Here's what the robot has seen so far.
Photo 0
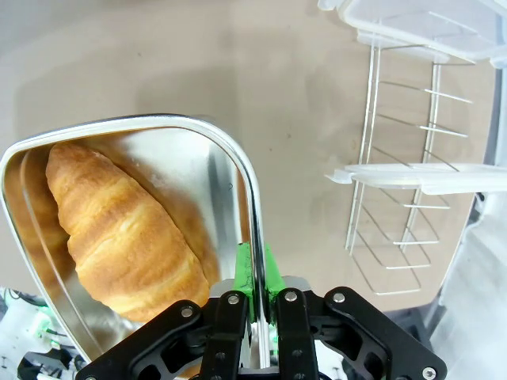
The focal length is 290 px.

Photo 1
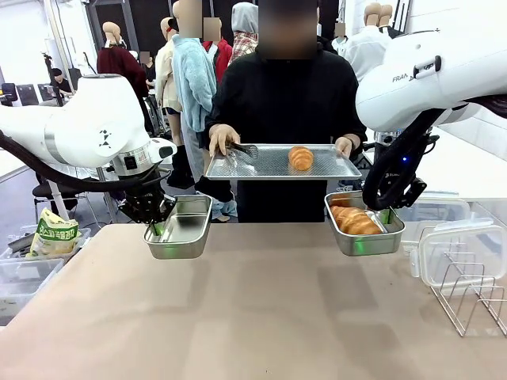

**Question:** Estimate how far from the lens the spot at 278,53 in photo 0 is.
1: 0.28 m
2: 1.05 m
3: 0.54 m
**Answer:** 1

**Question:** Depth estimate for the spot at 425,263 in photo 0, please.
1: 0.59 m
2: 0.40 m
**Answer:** 2

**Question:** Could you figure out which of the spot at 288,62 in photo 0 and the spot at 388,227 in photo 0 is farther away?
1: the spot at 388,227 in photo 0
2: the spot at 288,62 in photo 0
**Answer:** 1

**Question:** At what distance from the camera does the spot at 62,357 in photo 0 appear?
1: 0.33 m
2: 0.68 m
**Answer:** 2

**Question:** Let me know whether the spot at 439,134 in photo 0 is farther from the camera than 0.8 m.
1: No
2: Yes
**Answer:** 1

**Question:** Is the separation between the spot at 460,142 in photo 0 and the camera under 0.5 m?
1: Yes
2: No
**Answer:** 1

